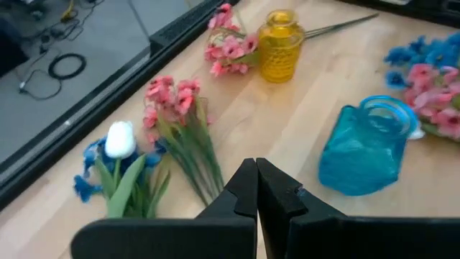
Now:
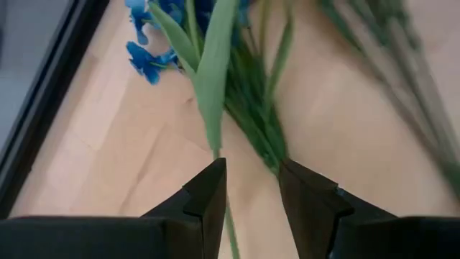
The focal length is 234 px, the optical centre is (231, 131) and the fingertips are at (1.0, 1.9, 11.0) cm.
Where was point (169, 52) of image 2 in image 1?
[101, 184]
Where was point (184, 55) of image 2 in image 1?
[106, 189]
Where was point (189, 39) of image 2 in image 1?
[112, 180]
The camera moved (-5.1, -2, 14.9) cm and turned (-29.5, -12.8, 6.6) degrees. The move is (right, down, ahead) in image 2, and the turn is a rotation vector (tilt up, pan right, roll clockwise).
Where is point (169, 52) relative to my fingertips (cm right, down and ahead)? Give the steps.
Same point in image 1: (101, 184)
Lens distortion: small, but the shift is too small to rely on once the turn is undone
Estimated depth: about 18.8 cm
Right of the camera = (x - centre x) * depth / focal length = (169 - 231) * 18.8 / 234 = -5.0 cm
Down from the camera = (y - centre y) * depth / focal length = (52 - 131) * 18.8 / 234 = -6.3 cm
Offset = (right, down, depth) - fingertips = (-5.0, -6.3, 18.8) - (1.0, 1.9, 11.0) = (-6.0, -8.2, 7.8) cm
Between the fingers? no
